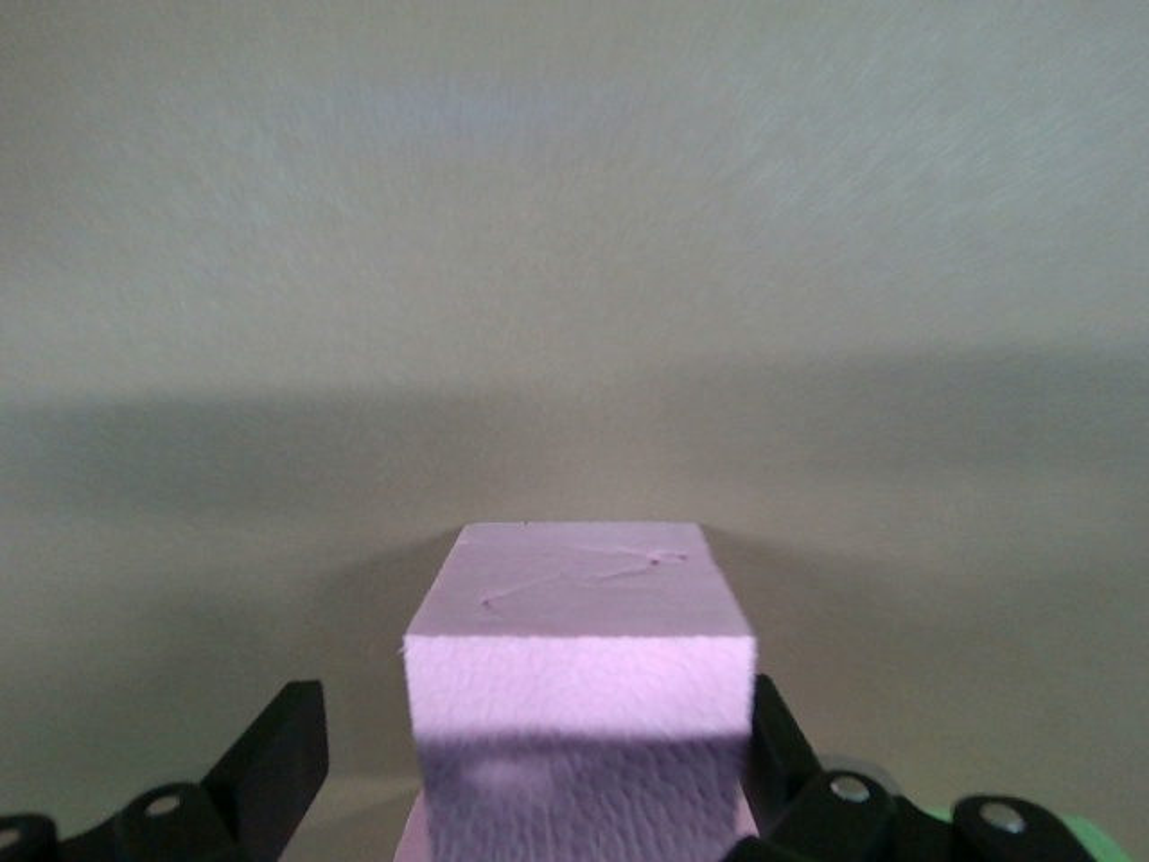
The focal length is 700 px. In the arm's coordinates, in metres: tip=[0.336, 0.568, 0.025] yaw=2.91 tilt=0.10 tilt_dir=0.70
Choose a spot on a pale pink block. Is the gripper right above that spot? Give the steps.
Pale pink block: pixel (575, 674)
Where the gripper would land: (532, 686)
Gap right in the picture ≈ 0.011 m
Gap up in the picture ≈ 0.025 m
Picture right, in the arm's axes = (cos(yaw), sin(yaw)) = (cos(2.91), sin(2.91)) = (-0.973, 0.230)
Picture up, in the arm's axes = (-sin(yaw), cos(yaw)) = (-0.230, -0.973)
Move = gap right × picture right + gap up × picture up = 0.011 × (-0.973, 0.230) + 0.025 × (-0.230, -0.973) = (-0.016, -0.022) m
Goal = tip + move = (0.336, 0.568) + (-0.016, -0.022) = (0.320, 0.546) m
Distance to move = √((-0.016)² + (-0.022)²) = 0.027 m
Lined up (within 0.02 m)? 0.027 ≥ 0.02, so no
